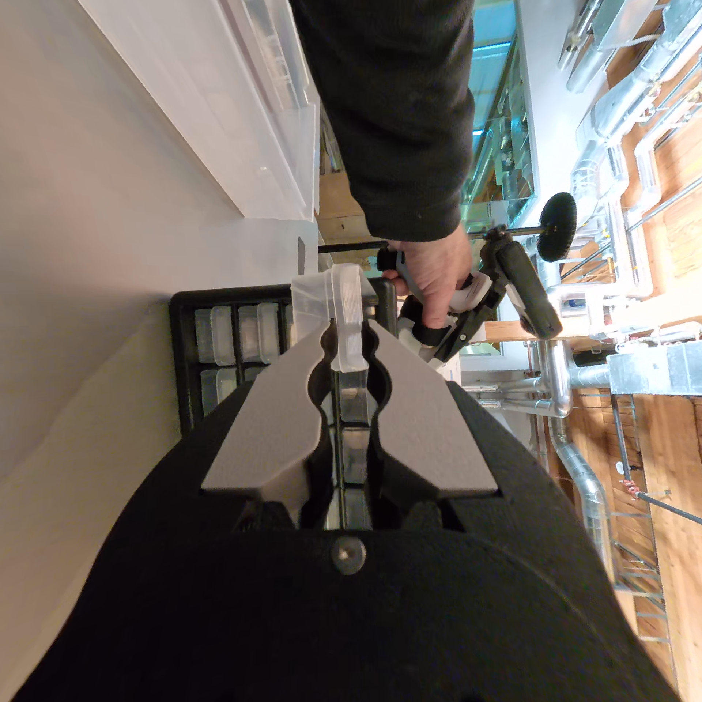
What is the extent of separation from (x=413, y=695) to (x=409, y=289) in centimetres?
30.8

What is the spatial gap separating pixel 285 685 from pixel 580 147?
169.02 inches

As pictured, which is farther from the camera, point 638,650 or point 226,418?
point 226,418

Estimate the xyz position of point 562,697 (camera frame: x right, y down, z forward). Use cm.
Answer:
(2.6, 4.3, 3.6)

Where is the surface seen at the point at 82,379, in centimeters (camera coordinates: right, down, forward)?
(-18.5, 2.0, 20.3)

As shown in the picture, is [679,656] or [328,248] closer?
[328,248]

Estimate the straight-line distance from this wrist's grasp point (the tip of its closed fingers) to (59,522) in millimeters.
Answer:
224

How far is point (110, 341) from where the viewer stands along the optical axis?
8.81 inches

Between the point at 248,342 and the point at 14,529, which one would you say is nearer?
the point at 14,529

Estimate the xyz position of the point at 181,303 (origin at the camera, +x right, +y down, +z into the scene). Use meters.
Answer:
(-0.158, -0.044, 0.274)

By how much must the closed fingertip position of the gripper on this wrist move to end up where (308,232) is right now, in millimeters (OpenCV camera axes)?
(-114, -299, 628)

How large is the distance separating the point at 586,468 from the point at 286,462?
400.4cm

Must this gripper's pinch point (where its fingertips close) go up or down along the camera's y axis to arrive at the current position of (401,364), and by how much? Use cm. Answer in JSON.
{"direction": "down", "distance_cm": 1.9}

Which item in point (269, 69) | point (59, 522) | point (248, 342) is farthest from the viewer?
point (269, 69)

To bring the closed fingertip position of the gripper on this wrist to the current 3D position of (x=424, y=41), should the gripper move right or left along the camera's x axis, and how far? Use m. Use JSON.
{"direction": "right", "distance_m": 0.035}

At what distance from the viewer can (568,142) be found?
3.051m

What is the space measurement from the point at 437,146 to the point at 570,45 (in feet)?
15.072

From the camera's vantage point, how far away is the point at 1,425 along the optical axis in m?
0.161

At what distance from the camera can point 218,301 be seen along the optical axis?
27.1 centimetres

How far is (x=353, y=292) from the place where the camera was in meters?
0.142

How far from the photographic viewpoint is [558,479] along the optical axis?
3894mm

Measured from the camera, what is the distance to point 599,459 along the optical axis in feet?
12.015

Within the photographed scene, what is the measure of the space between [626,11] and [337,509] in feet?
13.865

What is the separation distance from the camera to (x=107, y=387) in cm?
22.0

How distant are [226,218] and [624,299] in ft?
10.954

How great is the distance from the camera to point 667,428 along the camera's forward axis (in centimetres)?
258.5

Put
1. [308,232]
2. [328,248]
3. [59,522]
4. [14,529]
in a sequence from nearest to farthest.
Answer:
[14,529] < [59,522] < [308,232] < [328,248]
